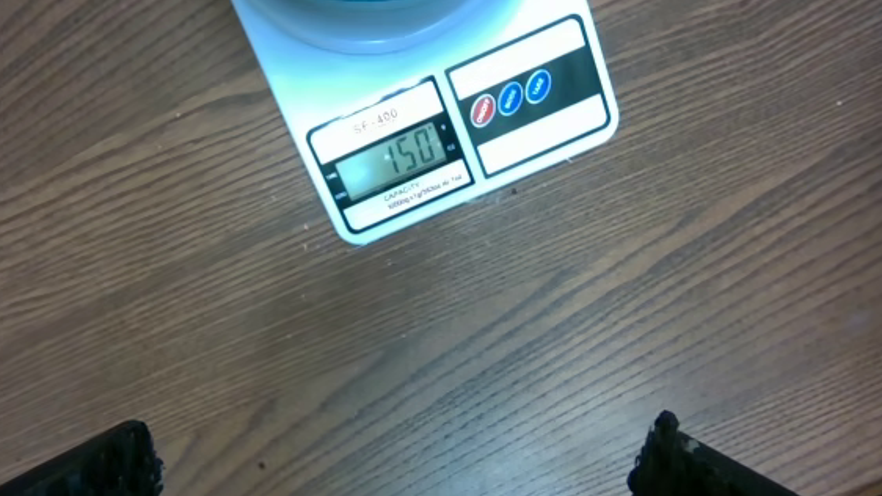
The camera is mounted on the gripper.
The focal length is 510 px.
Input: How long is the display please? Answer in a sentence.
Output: The span of the display along its longest direction is 5.2 cm.
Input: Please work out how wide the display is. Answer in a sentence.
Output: Measured across, the display comes to 2.0 cm.
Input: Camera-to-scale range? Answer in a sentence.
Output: The range from the camera to the scale is 24.5 cm.
